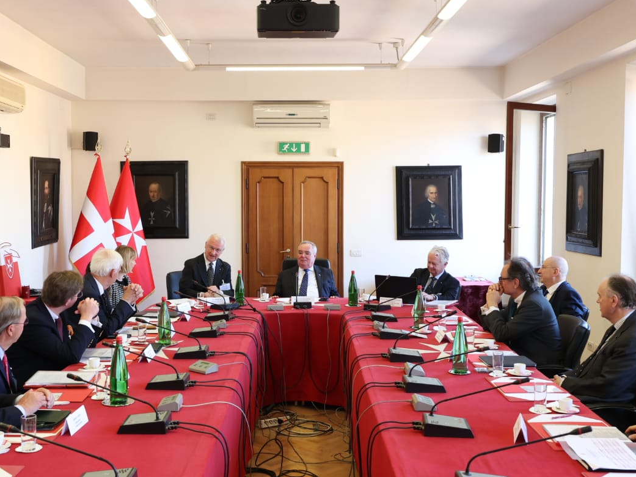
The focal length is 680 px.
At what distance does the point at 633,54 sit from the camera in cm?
619

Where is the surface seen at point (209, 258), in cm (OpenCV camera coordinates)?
(-107, 19, 670)

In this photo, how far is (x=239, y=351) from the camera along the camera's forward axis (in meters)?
4.00

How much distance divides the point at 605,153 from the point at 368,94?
314 cm

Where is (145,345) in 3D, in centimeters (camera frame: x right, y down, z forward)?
(-105, 65, 408)

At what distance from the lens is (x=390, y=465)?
235 cm

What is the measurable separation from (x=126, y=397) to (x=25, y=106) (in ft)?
17.1

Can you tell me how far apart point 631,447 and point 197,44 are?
6.50 meters

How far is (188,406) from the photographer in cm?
290

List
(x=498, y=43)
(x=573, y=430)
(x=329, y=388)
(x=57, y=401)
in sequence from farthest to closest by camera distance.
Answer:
(x=498, y=43)
(x=329, y=388)
(x=57, y=401)
(x=573, y=430)

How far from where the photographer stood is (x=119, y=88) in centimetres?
871

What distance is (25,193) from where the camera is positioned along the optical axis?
23.7ft

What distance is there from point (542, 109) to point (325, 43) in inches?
102

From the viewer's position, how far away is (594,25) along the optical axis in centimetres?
632

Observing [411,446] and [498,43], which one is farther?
[498,43]

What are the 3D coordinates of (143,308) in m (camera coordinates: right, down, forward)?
(-2.31, 0.92, 8.94)

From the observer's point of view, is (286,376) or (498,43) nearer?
(286,376)

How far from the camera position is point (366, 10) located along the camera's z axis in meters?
6.11

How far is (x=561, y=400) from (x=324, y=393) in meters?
2.67

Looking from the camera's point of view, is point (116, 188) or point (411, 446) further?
point (116, 188)

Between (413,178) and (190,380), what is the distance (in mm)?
6204

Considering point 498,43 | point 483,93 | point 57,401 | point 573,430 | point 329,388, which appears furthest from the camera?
point 483,93

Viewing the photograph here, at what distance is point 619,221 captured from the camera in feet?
21.0
